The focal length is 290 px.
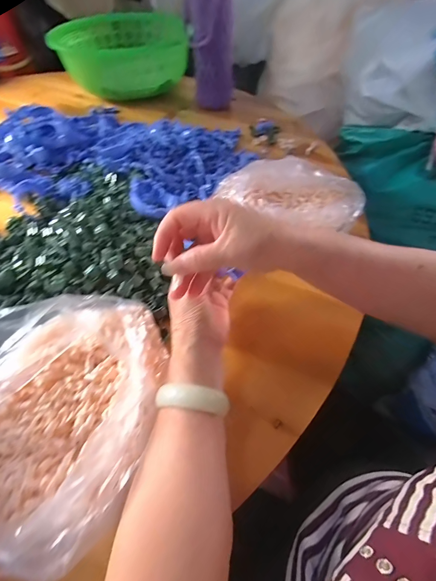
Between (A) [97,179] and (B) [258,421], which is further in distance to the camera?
(A) [97,179]

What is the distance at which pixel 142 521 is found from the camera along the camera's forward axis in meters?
0.211

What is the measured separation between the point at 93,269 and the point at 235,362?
206 mm

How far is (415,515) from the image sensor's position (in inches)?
8.68

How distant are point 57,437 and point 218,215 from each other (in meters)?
0.256

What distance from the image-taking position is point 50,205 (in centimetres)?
43.5

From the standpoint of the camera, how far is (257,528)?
1.491 feet

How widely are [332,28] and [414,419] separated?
1175 mm

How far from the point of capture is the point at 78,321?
1.042 ft

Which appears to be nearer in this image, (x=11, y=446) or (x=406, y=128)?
(x=11, y=446)

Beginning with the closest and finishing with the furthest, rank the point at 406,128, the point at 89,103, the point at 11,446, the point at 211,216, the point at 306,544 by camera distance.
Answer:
the point at 211,216 < the point at 11,446 < the point at 306,544 < the point at 406,128 < the point at 89,103

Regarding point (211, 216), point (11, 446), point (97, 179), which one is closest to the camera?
point (211, 216)

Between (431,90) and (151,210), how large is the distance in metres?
0.576

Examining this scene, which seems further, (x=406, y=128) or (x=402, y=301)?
(x=406, y=128)

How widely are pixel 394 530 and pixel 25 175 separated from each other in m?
0.686

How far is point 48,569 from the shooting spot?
0.207 meters

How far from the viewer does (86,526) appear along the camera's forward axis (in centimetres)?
22.6

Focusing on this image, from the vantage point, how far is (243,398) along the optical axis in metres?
0.311

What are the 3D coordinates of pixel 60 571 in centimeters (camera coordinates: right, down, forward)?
(-11.5, 20.5, 20.9)

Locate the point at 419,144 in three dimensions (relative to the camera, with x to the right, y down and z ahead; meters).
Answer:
(0.421, -0.305, 0.597)

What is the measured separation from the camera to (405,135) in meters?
0.602

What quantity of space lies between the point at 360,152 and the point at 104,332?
67.1 centimetres

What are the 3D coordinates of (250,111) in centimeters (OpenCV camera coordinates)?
(8.6, -47.5, 75.9)
